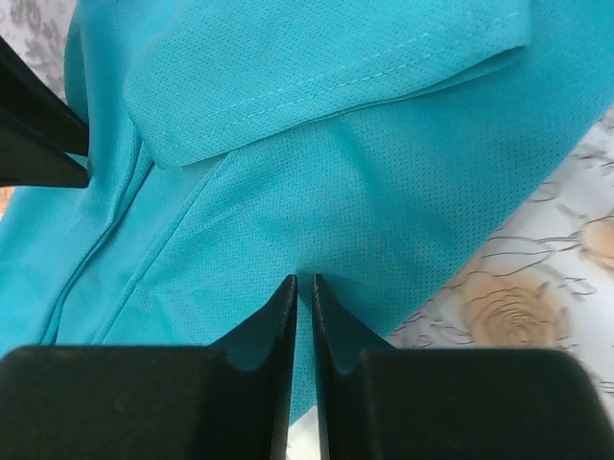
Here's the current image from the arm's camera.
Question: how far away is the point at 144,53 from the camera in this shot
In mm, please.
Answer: The camera sees the point at 144,53 at a depth of 146 mm.

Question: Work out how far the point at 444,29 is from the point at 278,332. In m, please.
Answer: The distance of the point at 444,29 from the point at 278,332 is about 0.097 m.

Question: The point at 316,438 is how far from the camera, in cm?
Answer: The point at 316,438 has a depth from the camera of 15.7 cm.

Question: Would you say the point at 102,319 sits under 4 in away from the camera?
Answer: nope

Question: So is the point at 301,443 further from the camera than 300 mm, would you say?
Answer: nope

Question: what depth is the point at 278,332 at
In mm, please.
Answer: The point at 278,332 lies at roughly 93 mm from the camera.

